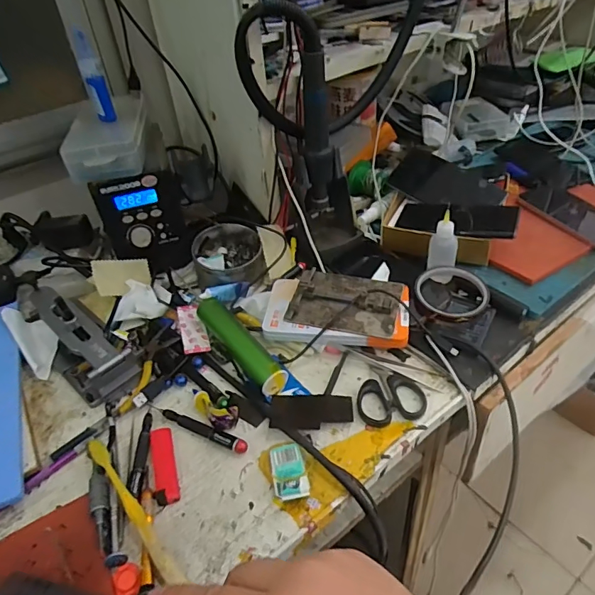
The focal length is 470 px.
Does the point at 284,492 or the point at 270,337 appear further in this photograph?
the point at 270,337

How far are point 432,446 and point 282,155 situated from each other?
444 millimetres

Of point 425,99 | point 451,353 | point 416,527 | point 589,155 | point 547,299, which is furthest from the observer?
point 425,99

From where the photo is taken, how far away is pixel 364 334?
54.4 cm

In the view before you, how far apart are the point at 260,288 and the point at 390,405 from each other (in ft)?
0.869

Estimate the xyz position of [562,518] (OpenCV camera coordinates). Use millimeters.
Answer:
(639, 533, 1144)

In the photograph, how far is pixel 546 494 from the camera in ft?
3.855

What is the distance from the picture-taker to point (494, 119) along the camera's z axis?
0.977 metres

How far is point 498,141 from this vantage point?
0.984 meters

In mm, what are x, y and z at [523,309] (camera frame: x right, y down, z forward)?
(272, 15, 572)

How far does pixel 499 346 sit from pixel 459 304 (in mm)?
76

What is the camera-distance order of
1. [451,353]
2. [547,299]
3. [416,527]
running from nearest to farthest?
[451,353]
[547,299]
[416,527]

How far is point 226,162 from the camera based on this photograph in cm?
74.4

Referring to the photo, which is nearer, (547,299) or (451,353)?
(451,353)

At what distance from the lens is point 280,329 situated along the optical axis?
56.1cm

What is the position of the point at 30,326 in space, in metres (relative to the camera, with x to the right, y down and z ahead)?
(-0.358, 0.039, 0.637)

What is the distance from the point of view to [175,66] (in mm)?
711

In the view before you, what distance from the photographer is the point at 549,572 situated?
1063 mm

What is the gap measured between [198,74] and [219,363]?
1.383ft

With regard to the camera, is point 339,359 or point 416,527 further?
point 416,527

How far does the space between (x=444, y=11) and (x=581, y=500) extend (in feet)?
3.777

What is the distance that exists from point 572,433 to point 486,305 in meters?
0.961

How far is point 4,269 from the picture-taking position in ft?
2.299
